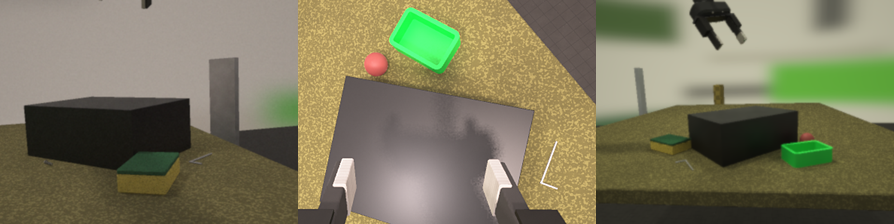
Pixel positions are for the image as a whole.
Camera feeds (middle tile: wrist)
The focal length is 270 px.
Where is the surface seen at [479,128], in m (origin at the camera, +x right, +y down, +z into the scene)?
(0.040, 0.021, 0.340)

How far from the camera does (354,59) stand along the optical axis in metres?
0.470

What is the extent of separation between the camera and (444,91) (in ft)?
1.470

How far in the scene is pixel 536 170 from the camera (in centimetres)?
42.3

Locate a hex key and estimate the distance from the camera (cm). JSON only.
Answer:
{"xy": [546, 168], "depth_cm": 41.9}

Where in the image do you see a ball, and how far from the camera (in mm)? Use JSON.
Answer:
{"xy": [375, 64], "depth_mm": 425}

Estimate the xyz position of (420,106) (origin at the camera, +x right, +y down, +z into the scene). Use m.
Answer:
(-0.036, -0.007, 0.351)

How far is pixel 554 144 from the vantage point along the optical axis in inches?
16.68

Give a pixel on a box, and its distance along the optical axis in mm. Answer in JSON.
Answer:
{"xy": [427, 158], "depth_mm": 344}

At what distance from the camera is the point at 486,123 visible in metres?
0.340

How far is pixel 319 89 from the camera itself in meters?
0.473

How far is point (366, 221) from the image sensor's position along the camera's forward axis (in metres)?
0.443

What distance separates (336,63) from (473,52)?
0.246m

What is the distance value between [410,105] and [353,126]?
87 millimetres

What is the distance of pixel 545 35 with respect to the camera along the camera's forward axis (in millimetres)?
1347

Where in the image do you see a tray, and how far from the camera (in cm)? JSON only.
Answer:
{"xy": [425, 40], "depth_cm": 45.6}
